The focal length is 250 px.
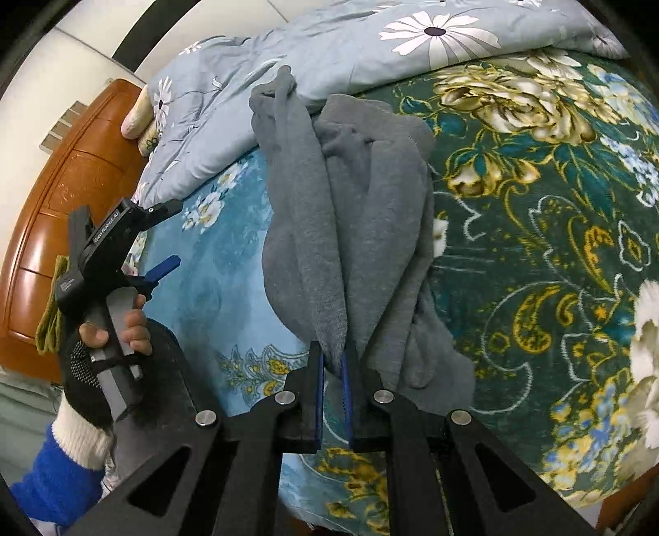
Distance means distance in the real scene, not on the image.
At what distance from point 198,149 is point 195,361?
19.42 inches

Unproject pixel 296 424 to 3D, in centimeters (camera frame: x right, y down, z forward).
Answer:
(-1.0, 4.5, 7.2)

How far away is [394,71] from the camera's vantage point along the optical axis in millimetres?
279

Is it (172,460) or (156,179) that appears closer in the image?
(172,460)

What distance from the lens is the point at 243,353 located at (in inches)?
11.34

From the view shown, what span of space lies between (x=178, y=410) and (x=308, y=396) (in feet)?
0.817

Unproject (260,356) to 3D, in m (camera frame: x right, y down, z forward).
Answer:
(-0.078, 0.083, 0.273)

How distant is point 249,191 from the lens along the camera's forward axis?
39.1cm

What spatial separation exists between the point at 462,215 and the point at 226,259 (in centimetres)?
32.3

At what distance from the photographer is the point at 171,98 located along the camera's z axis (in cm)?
65.4

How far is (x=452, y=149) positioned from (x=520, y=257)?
0.138 m

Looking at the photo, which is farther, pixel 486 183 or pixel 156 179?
pixel 156 179

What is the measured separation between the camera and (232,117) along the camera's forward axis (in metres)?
0.469

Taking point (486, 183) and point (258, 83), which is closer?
point (486, 183)

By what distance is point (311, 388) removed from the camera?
0.088 meters

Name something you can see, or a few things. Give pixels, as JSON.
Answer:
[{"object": "pale blue flowered duvet", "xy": [330, 45]}, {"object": "grey garment", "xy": [363, 215]}, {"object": "wooden headboard", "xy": [62, 206]}]

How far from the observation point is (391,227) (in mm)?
145

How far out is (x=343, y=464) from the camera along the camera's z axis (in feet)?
0.627
